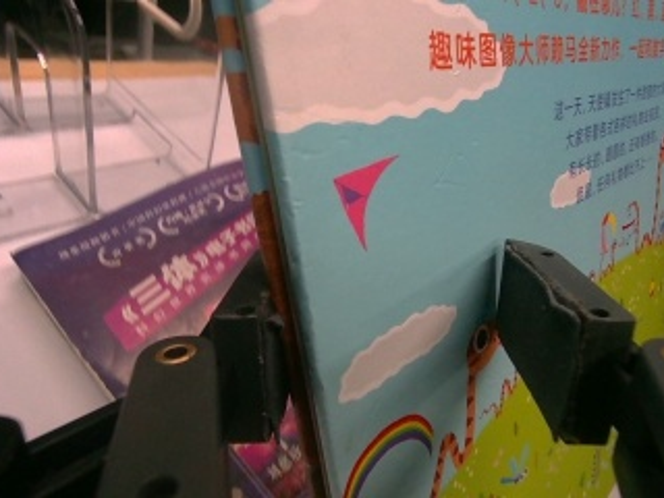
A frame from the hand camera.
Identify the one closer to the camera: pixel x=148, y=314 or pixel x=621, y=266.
pixel x=621, y=266
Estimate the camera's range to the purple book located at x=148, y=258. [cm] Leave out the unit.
24.0
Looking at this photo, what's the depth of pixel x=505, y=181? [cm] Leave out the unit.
10.3
